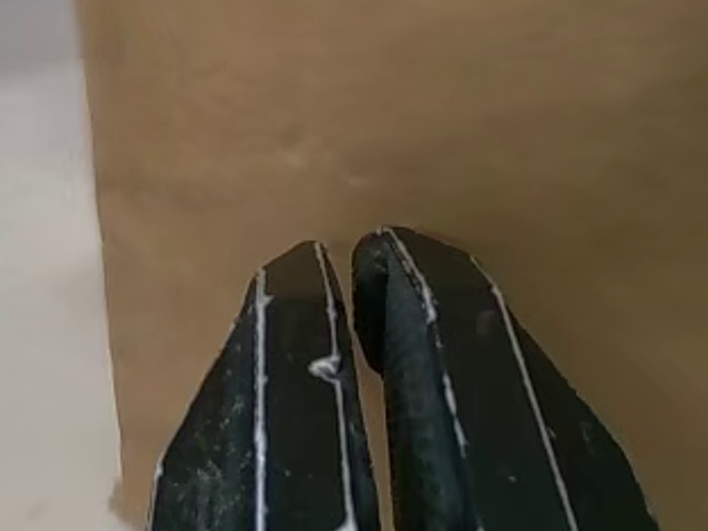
<question>Is the spot at (273, 380) nearer the camera than the spot at (268, 175) is?</question>
<answer>yes</answer>
<question>Which is at less depth: the spot at (518, 509) or the spot at (411, 123)?</question>
<answer>the spot at (518, 509)</answer>
<question>In this picture, how far from the camera is the spot at (625, 128) (metres)? No need to be exact.</question>
<answer>around 0.08 m</answer>
<question>In this picture, how far from the camera is the spot at (277, 491) (metres)? No need to be exact.</question>
<answer>around 0.06 m</answer>
<question>Checking: how far is the spot at (411, 123) from the spot at (277, 491) (metres)? No need to be exact.</question>
<answer>around 0.04 m</answer>
<question>the camera and the spot at (525, 516) less than 0.047 m apart?</question>
<answer>no</answer>
